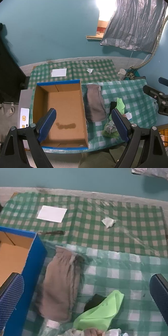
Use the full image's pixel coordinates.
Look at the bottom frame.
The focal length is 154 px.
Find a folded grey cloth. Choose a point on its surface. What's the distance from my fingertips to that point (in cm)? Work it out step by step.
Where the fingertips would meet: pixel (87, 274), depth ≈ 12.9 cm
Folded grey cloth: pixel (59, 287), depth ≈ 37.3 cm
Ahead = object depth − fingertip depth = 37.3 − 12.9 = 24.4 cm
Right of the fingertips ≈ -7.0 cm
Down from the fingertips ≈ 10.7 cm
Total distance = √(ahead² + right² + down²) = √(24.4² + (-7.0)² + 10.7²) = 27.5 cm
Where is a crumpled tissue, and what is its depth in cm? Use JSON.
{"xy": [108, 221], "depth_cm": 93.7}
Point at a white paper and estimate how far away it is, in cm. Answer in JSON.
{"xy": [52, 213], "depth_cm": 101.4}
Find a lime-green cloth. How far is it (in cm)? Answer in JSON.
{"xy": [103, 311], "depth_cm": 32.5}
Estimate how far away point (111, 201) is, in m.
1.02
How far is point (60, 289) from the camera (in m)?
0.37
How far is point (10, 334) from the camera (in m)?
0.27
